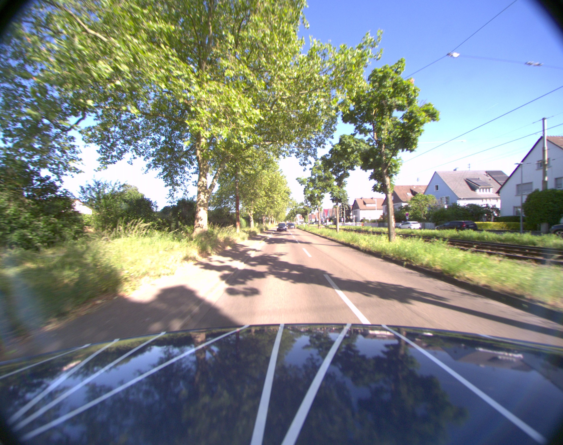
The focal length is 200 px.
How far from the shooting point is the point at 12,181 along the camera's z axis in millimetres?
7644

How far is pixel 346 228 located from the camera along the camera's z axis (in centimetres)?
4085

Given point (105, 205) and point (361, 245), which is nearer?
point (361, 245)

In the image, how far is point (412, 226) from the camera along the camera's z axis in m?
31.6

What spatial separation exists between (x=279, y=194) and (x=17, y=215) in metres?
25.3

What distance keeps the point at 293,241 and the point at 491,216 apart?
33.7 metres

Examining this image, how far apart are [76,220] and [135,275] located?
7.72 meters

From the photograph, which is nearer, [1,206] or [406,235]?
[1,206]

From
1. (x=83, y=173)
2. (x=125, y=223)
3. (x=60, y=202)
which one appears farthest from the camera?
(x=125, y=223)

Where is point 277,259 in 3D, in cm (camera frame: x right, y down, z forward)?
(-22, 160, 920)

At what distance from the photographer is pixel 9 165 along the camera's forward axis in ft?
23.6

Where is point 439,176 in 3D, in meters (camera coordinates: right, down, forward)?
(30.60, -9.35, 38.49)

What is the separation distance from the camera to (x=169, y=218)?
17.6m

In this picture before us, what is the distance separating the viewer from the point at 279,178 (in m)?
26.9

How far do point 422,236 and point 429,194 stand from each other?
29.3 metres

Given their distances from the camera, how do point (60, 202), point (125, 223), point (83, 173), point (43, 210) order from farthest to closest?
point (125, 223) > point (83, 173) > point (60, 202) > point (43, 210)

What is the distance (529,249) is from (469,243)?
3.37 m

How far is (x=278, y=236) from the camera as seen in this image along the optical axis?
2523cm

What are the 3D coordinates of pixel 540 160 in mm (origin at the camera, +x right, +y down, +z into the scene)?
(30549, -7550, 23379)

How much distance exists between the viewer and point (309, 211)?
3936 centimetres

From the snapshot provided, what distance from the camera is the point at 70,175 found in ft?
30.4

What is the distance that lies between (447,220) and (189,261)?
3691 cm

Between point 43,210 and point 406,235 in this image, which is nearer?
point 43,210
